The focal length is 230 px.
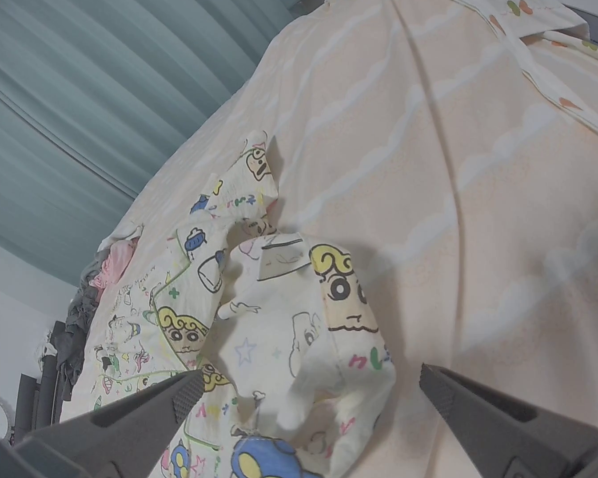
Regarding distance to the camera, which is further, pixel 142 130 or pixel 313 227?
pixel 142 130

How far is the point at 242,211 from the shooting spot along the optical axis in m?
0.200

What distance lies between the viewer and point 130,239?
2.040 feet

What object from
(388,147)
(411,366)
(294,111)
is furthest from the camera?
(294,111)

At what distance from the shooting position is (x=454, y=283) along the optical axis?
0.097 meters

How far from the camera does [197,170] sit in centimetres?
52.2

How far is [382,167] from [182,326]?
7.40 inches

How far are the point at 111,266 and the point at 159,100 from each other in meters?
1.105

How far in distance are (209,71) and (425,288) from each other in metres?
1.527

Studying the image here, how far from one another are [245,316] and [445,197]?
0.149 metres

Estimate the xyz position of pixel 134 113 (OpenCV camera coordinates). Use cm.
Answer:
(-99.5, -77.8, 113.0)

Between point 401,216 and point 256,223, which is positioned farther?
point 256,223

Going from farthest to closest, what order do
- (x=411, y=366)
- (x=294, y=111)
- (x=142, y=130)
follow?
1. (x=142, y=130)
2. (x=294, y=111)
3. (x=411, y=366)

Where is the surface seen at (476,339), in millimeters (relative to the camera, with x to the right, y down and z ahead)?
(80, 44, 80)

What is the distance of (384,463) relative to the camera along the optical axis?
7.3cm

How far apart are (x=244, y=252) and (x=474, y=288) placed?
0.454 ft

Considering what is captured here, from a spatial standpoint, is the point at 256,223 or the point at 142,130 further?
the point at 142,130

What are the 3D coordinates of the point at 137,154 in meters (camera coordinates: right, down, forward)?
(-1.068, -0.575, 1.306)

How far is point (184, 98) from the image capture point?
117.6cm

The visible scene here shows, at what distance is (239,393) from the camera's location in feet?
0.457

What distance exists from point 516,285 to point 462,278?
0.089 feet

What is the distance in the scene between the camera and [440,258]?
0.106 meters

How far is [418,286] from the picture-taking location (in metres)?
0.108
